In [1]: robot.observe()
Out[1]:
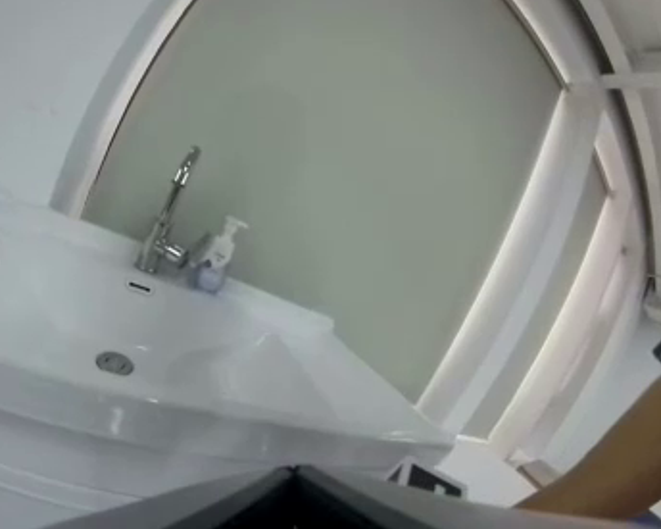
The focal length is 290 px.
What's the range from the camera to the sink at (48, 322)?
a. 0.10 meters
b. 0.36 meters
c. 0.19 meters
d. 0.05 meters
b
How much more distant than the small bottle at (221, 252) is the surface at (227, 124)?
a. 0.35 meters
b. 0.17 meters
b
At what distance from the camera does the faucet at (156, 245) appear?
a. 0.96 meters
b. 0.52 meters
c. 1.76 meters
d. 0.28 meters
b
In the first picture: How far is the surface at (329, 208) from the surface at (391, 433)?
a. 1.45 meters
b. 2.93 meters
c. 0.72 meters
c
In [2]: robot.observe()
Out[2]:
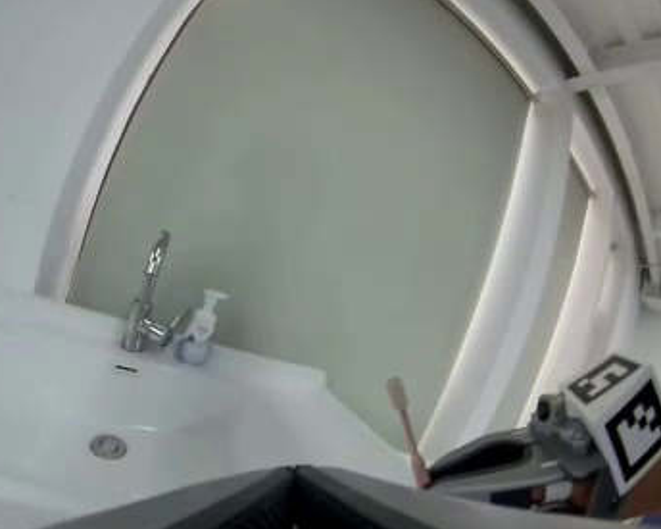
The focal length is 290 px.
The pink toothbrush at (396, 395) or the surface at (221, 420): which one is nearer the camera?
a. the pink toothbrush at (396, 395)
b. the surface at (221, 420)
a
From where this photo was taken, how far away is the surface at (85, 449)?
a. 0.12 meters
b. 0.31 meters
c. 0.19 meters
b
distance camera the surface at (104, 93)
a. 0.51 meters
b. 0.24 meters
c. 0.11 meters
a
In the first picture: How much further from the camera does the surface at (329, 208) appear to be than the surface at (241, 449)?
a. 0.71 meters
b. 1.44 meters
a
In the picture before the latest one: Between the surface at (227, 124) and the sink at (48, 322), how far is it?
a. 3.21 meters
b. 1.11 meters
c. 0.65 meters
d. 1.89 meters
c
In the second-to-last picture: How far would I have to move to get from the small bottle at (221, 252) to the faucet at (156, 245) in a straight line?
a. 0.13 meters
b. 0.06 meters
a
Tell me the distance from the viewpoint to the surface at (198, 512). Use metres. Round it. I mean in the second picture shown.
0.05 meters
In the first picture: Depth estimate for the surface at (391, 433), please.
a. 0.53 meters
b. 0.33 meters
b
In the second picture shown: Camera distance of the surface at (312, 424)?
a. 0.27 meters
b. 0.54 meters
b
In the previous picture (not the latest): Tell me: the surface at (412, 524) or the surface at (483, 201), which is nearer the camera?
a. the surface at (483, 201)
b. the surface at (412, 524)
b
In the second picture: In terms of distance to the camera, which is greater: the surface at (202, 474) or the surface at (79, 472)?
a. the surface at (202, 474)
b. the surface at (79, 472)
a
